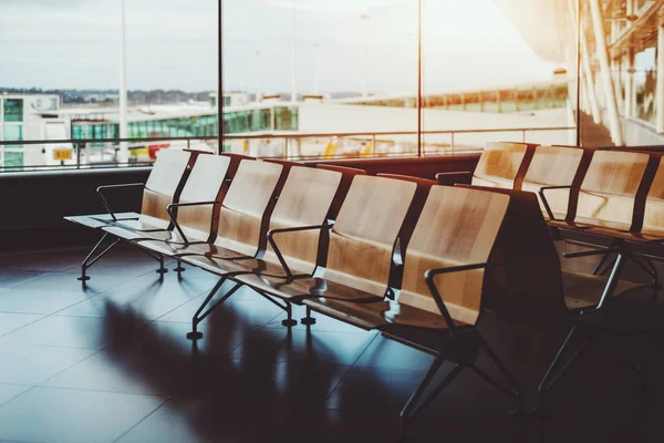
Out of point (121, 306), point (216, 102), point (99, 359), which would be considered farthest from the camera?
point (216, 102)

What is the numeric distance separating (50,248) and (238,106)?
2.56 metres

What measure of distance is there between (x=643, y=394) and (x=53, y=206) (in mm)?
5587

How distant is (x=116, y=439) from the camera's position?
2967 mm

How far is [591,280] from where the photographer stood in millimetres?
3840

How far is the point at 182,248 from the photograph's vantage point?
15.7 feet

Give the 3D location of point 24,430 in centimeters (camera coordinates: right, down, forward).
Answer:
(-119, 81, 305)

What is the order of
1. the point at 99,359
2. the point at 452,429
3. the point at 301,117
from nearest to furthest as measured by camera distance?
1. the point at 452,429
2. the point at 99,359
3. the point at 301,117

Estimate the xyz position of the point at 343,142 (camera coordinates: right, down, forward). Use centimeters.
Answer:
(15, -99, 987)

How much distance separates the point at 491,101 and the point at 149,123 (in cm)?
537

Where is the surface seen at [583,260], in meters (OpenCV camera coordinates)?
(2.10, 0.33, 6.55)

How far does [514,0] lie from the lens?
38.4 feet

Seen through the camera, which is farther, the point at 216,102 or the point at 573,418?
the point at 216,102

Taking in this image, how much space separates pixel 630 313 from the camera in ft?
10.7

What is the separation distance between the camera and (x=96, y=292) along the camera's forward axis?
542 cm

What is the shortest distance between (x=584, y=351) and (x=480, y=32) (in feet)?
25.1

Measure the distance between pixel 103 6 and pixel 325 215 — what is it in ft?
17.8

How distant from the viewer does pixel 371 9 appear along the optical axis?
10070 mm

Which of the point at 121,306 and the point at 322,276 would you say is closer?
the point at 322,276

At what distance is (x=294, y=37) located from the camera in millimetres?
10656

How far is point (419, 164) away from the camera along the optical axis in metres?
9.05

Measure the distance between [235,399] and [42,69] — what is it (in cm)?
562

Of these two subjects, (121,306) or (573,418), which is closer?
(573,418)
